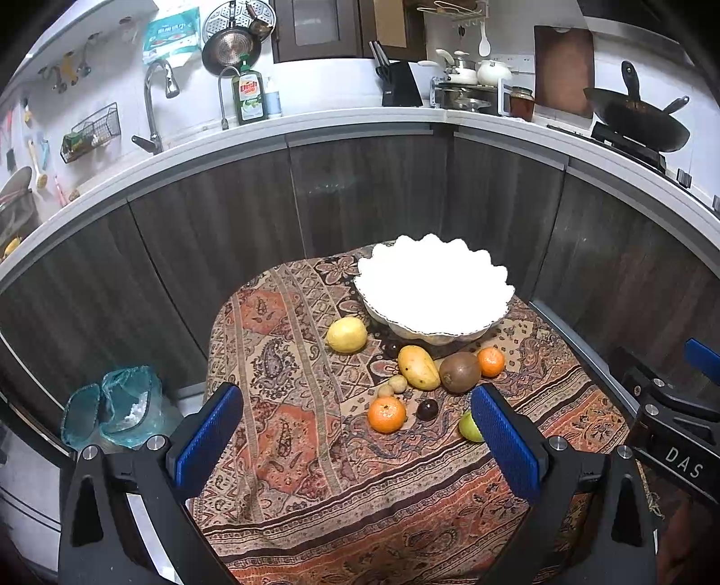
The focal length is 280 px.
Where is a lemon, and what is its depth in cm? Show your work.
Position in the image: (347, 335)
Endpoints: (326, 335), (367, 335)
Span in pixels = 367 − 326 = 41 px
Physical span ≈ 6.4 cm
Distance from the camera = focal length × physical span / span in pixels = 280 × 6.4 / 41 = 43.7 cm
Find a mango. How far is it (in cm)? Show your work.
Position in the image: (419, 367)
Endpoints: (405, 378), (432, 358)
Span in pixels = √((432 − 405)² + (378 − 358)²) = 34 px
Physical span ≈ 4.8 cm
Distance from the camera = focal length × physical span / span in pixels = 280 × 4.8 / 34 = 39.5 cm
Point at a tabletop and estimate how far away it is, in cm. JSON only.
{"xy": [288, 495], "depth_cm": 26.4}
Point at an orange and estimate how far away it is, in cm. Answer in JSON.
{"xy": [386, 414], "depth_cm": 31.7}
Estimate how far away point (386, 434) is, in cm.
32.8
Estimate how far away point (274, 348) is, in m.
0.446
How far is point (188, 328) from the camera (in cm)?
70.7
